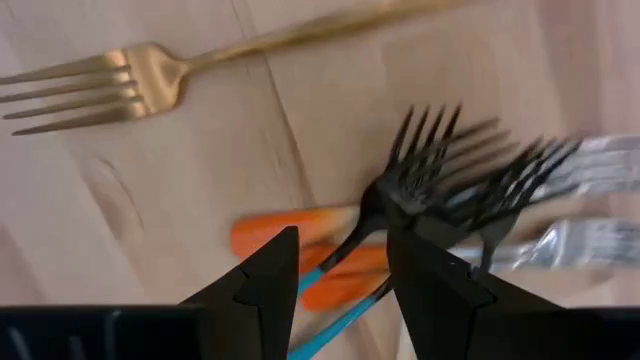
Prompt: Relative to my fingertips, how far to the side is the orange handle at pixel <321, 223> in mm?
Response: 9 mm to the left

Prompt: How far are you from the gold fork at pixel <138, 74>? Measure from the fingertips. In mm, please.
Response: around 104 mm

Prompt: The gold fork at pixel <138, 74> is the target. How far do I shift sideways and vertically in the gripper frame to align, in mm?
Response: 82 mm to the left, 51 mm up

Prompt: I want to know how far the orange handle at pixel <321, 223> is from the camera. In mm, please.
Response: around 151 mm

